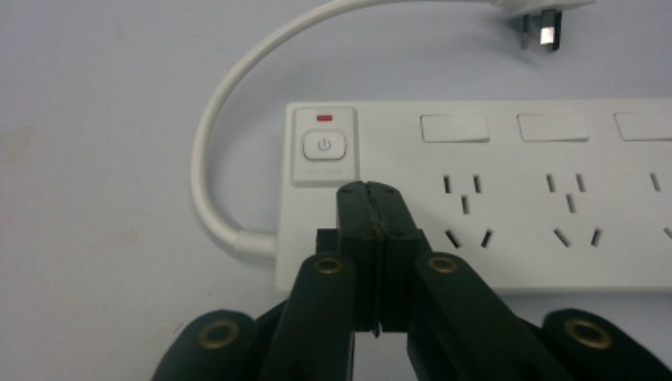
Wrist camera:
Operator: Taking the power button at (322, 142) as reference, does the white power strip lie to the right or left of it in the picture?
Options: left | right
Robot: right
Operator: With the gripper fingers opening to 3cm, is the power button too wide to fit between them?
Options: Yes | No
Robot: No
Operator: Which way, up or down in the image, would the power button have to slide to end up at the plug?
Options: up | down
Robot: up
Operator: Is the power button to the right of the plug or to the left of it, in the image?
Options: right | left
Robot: left
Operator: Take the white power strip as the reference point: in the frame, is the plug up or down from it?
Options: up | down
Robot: up
